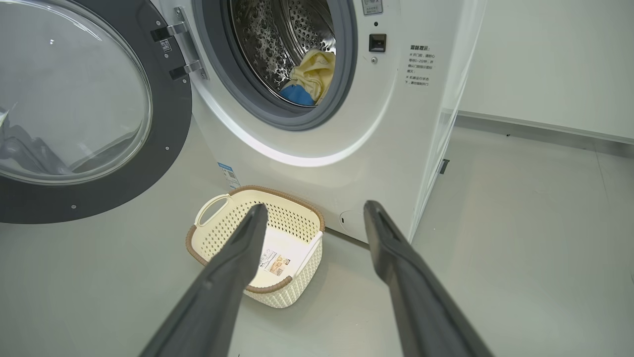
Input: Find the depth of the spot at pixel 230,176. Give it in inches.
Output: 30.7 inches.
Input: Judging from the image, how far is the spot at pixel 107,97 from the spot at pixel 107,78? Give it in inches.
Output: 1.3 inches.
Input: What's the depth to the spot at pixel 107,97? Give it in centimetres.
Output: 41.0 centimetres.
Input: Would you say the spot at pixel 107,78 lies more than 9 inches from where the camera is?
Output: Yep.
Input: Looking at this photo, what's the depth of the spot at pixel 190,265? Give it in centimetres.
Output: 65.3 centimetres.
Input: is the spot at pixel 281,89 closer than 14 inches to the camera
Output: Nope.
